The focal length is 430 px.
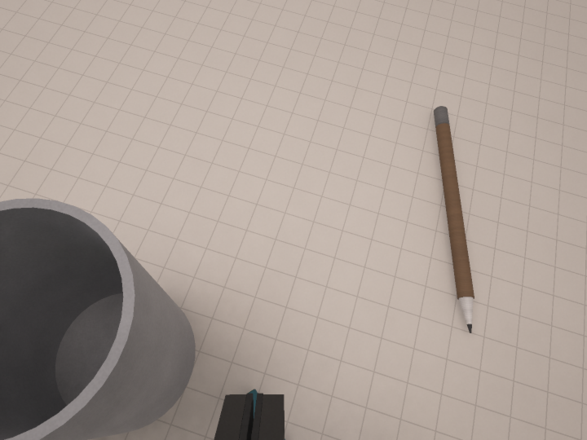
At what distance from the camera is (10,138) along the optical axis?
25.1cm

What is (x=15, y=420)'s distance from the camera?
144 millimetres

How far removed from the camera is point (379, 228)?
241 millimetres

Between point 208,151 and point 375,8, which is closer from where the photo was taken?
point 208,151

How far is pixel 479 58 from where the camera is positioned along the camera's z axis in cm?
29.7

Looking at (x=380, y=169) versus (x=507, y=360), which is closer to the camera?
(x=507, y=360)

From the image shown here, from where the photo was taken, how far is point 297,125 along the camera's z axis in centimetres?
26.6

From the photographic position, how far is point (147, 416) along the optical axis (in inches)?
6.73

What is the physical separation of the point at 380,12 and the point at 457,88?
0.082 meters

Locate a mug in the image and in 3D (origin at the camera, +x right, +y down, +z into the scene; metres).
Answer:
[80, 329], at (-0.103, 0.053, 0.206)

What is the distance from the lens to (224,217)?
238 mm

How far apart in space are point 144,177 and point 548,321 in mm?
235

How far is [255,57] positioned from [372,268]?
0.532 feet

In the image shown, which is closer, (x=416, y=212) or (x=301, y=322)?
(x=301, y=322)

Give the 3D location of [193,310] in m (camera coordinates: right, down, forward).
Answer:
(-0.051, 0.046, 0.217)

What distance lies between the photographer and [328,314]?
220mm

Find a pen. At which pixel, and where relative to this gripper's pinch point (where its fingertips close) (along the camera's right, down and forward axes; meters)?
[454,215], offset (0.101, -0.061, 0.115)

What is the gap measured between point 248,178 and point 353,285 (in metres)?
0.086

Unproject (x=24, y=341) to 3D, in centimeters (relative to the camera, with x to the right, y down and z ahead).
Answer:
(-11.0, 5.0, 17.4)
